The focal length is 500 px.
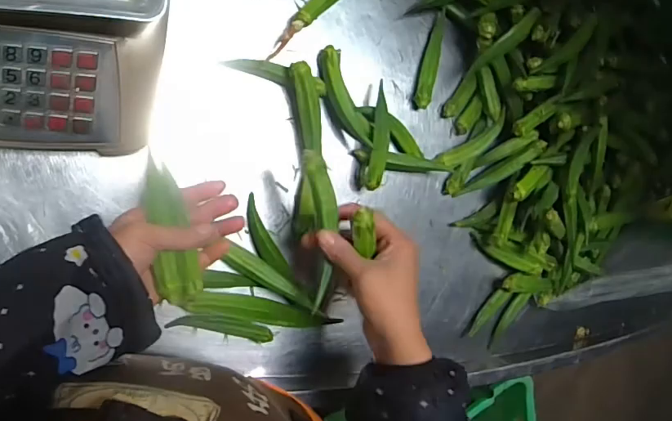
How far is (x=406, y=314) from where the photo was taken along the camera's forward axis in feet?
1.32

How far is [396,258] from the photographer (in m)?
0.41

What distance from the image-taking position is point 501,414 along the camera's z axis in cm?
97.2

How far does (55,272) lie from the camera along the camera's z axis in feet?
0.90

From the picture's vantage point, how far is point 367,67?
1.739 ft

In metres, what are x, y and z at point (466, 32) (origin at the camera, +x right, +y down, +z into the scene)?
(0.169, -0.204, 0.573)

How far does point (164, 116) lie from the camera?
1.517 ft

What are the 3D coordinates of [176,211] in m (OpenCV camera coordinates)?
(-0.121, 0.001, 0.370)

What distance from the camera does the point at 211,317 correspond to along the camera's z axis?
18.25 inches

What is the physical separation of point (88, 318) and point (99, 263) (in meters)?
0.04

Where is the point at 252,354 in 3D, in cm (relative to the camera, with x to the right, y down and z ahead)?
(-7.8, 14.5, 48.8)

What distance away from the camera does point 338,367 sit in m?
0.53

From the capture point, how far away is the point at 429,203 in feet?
1.87
